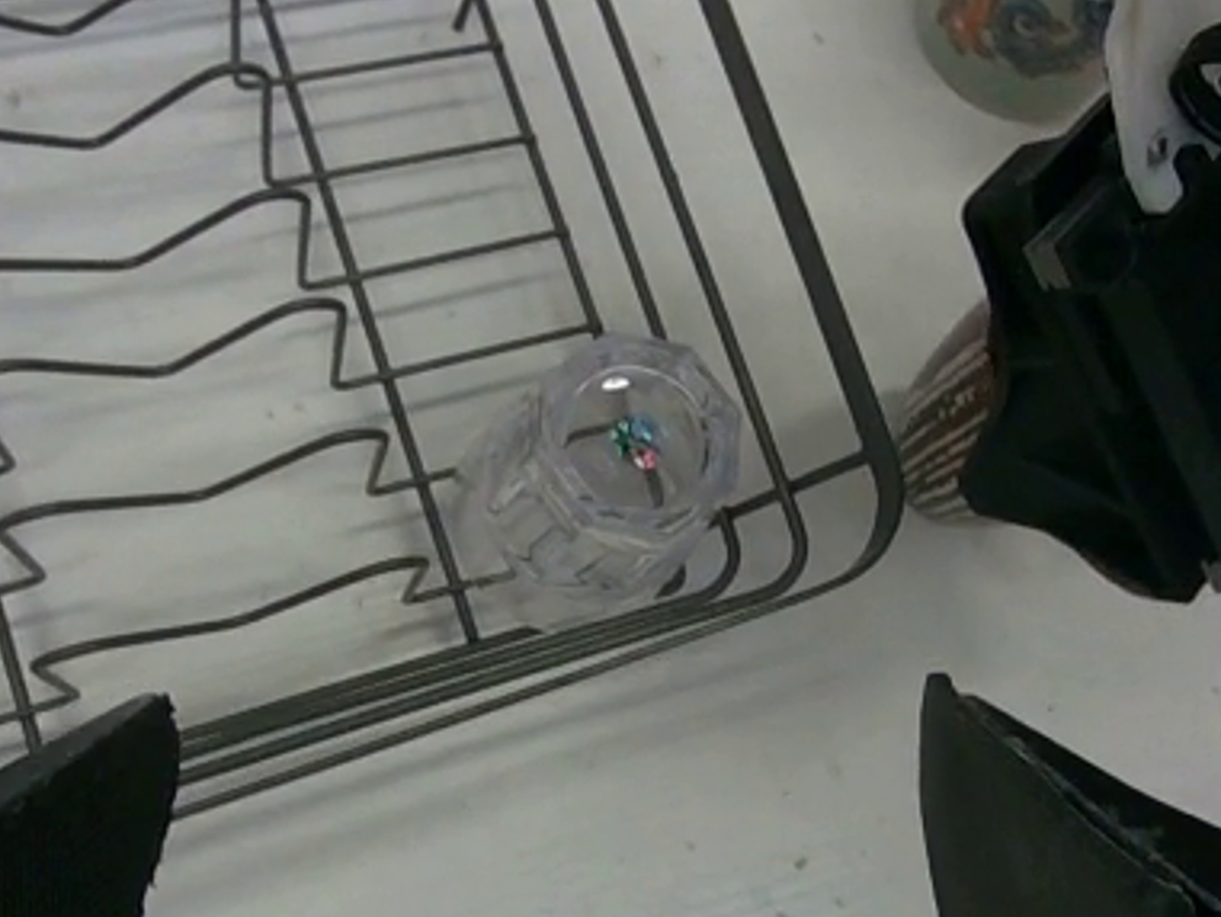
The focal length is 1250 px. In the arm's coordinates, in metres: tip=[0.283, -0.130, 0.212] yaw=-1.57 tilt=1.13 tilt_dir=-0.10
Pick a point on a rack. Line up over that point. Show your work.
Rack: at (75, 251)
Going straight down, the gripper lands at: (412, 860)
Gap right in the image ≈ -0.102 m
Gap up in the image ≈ 0.163 m
Image right, in the arm's axes = (cos(yaw), sin(yaw)) = (cos(-1.57), sin(-1.57)) = (0.001, -1.000)
Image up, in the arm's axes = (-sin(yaw), cos(yaw)) = (1.000, 0.001)
Move = gap right × image right + gap up × image up = -0.102 × (0.001, -1.000) + 0.163 × (1.000, 0.001) = (0.163, 0.102) m
Goal = tip + move = (0.283, -0.130) + (0.163, 0.102) = (0.446, -0.028) m
Length of the move = √(0.163² + 0.102²) = 0.192 m
Lined up before the move (within 0.02 m)? 0.192 ≥ 0.02, so no
